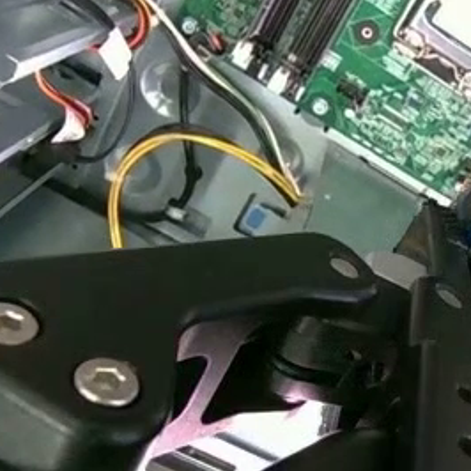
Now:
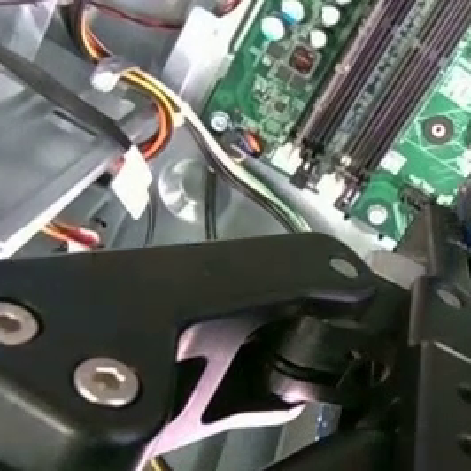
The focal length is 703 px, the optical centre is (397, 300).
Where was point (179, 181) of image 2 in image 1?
[158, 82]
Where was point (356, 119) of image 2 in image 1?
[300, 23]
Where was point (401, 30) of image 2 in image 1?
out of view
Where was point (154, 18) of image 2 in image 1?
out of view
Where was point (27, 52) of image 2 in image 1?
out of view
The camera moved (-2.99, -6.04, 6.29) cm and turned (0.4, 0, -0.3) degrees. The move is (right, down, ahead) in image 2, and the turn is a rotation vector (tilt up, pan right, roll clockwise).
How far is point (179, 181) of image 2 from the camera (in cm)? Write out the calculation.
Same point in image 1: (158, 82)
Lens distortion: small
Corrected for the turn = (158, 82) rotated by (-0.4, 0, 0.3) degrees = (160, 86)
Disparity in y = 86 - 181 = -95 px
Pixels from centre = 86 - 300 = -214 px
Depth = (focal length × move down - pixels from centre × move ahead) / disparity = (703 × (-6.04) - (-214) × 6.29) / (-95) = (-4246.12 - (-1346.06)) / (-95) = -2900.06 / (-95) = 30.5 cm
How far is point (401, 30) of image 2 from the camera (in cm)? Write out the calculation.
Same point in image 1: out of view, so can't triangulate
Depth by eye ≈ 25.2 cm
